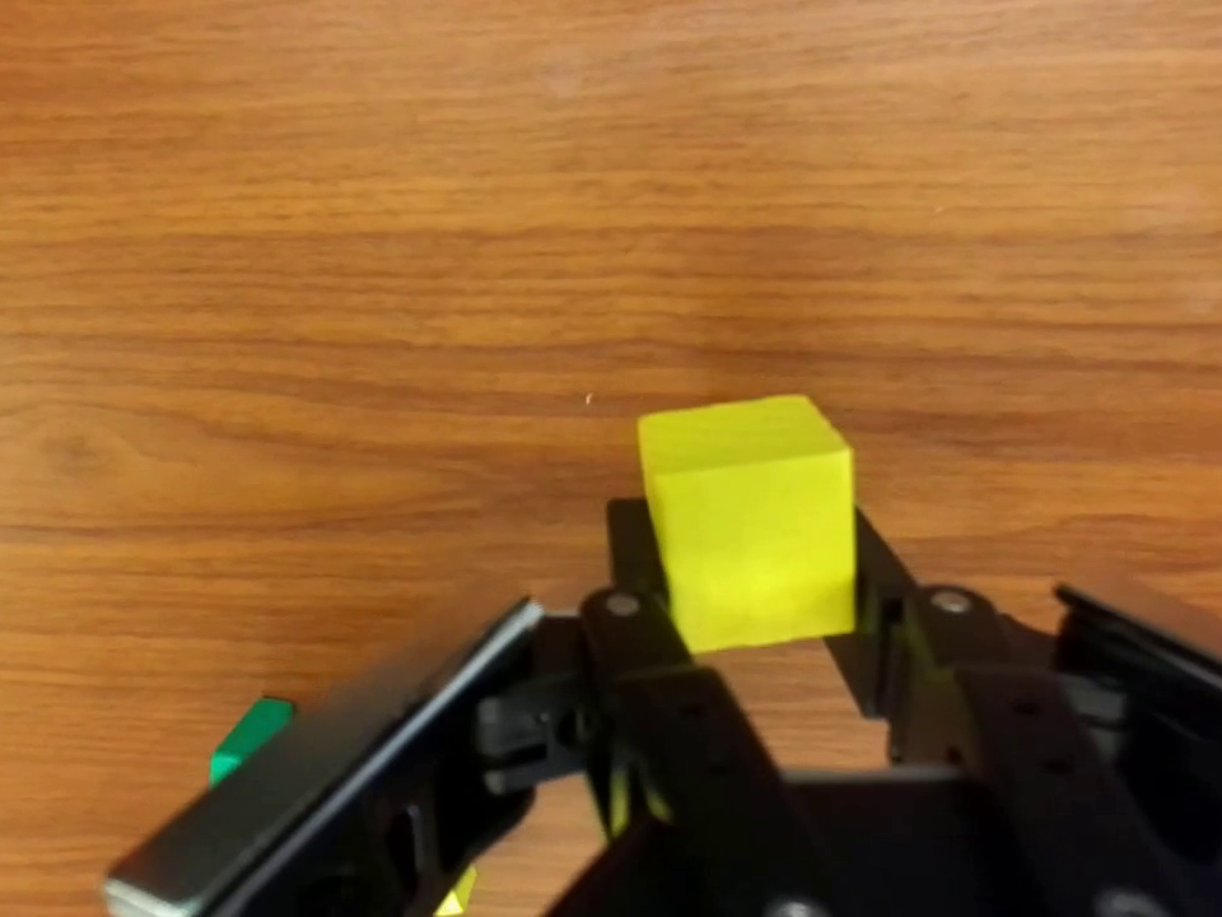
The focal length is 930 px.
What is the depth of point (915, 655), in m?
0.121
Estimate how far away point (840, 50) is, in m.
0.209
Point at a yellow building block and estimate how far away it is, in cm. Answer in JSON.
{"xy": [752, 521], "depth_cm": 14.2}
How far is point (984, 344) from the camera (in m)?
0.222
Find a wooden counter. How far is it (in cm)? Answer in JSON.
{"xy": [281, 190], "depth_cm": 23.4}
